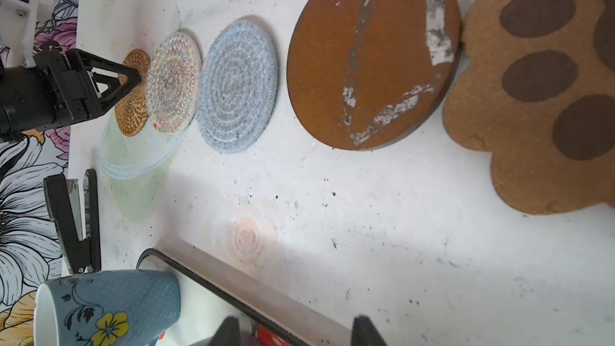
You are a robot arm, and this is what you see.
Relative to my fingertips, how far to the side is the brown disc near (379, 24) in cm? Just the number. Use signs: + is left.
Answer: -5.0
State the distance between the gripper fingertips and the grey-blue coaster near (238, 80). I need it in cm. Just the number.
Answer: 20.2
What's the approach distance from the fingertips to the brown disc near (379, 24) in cm? Just the number.
Answer: 11.9
